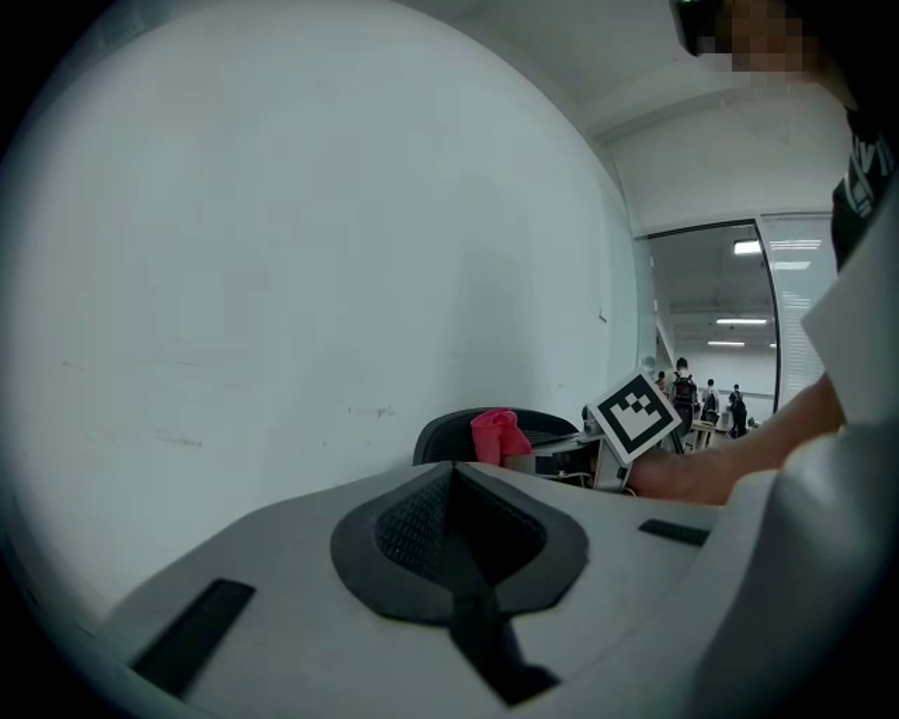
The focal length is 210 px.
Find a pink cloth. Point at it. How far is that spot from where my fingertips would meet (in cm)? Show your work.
Where the fingertips would meet: pixel (465, 455), depth: about 11.0 cm
Pink cloth: pixel (497, 438), depth: about 23.6 cm
Ahead = object depth - fingertip depth = 23.6 - 11.0 = 12.6 cm
Right of the fingertips: about 4.7 cm
Down from the fingertips: about 4.1 cm
Distance = sqrt(ahead^2 + right^2 + down^2) = sqrt(12.6^2 + 4.7^2 + 4.1^2) = 14.1 cm
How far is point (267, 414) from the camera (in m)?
0.221
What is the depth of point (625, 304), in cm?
91.1
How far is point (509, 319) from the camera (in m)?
0.442
